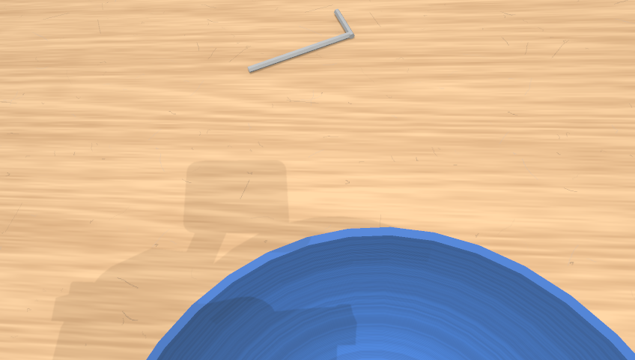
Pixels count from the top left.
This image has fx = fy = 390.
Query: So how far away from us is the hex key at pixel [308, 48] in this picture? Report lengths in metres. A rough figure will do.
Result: It's roughly 0.25 m from the lens.
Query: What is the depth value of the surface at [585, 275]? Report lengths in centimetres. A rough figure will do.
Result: 18 cm from the camera.
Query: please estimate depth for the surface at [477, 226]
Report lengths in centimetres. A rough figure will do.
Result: It's about 19 cm away.
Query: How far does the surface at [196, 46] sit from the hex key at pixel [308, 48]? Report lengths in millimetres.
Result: It comes to 80 mm.
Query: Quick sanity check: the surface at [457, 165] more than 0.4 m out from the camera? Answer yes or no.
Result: No.
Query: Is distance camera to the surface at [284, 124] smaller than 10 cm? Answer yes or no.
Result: No.
